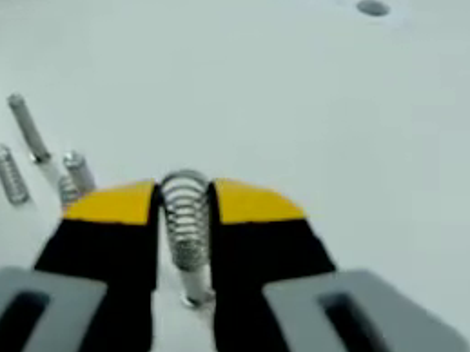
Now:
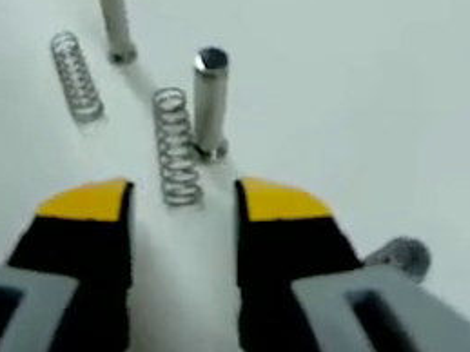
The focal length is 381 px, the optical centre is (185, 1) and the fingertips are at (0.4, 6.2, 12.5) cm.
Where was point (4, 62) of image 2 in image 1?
out of view
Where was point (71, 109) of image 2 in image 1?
[8, 197]
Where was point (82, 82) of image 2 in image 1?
[14, 178]
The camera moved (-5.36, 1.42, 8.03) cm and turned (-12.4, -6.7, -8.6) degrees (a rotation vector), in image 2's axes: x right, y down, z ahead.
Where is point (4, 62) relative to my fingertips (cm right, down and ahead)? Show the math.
In image 1: out of view, so can't triangulate
Estimated depth ≈ 19.8 cm
Right of the camera ≈ -10.3 cm
Down from the camera ≈ 3.5 cm
From the fingertips = (right, down, depth) - fingertips = (-10.3, 3.5, 19.8) - (0.4, 6.2, 12.5) = (-10.7, -2.7, 7.3) cm
Would the fingertips close on that exact spot? no
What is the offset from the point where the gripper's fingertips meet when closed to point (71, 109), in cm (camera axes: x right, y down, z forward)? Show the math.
In image 1: (8, 197)
Lens distortion: too large to triangulate
Estimated depth ≈ 17.2 cm
Right of the camera ≈ -5.5 cm
Down from the camera ≈ 5.2 cm
From the fingertips = (right, down, depth) - fingertips = (-5.5, 5.2, 17.2) - (0.4, 6.2, 12.5) = (-5.9, -1.0, 4.7) cm
Would the fingertips close on that exact spot? no
